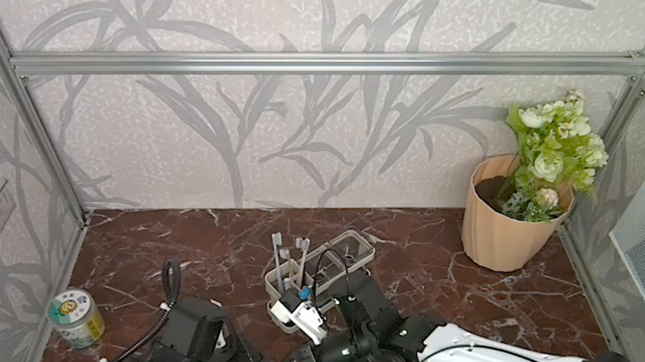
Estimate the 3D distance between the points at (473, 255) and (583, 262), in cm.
29.2
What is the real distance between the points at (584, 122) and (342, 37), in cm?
47.2
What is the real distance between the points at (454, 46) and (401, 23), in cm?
11.6
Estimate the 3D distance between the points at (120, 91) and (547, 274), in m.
0.973
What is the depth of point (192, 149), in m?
1.136
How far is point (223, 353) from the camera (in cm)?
69.0
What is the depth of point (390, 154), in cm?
115.7
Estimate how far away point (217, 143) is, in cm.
113.0
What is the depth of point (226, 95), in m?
1.036
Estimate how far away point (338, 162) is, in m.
1.174
